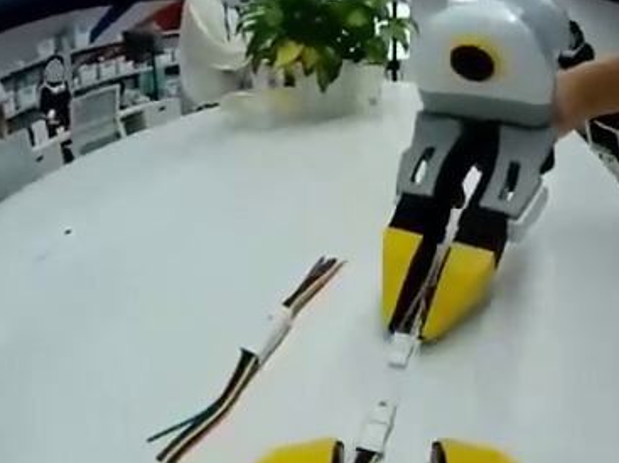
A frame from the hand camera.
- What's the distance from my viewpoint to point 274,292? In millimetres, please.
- ~213 millimetres
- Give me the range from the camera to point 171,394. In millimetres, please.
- ~148 millimetres
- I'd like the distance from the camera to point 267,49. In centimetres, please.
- ~69.2 centimetres
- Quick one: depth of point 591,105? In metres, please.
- ~0.190 metres
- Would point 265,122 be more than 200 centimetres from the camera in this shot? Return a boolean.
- False
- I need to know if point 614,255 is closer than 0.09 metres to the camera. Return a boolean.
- False
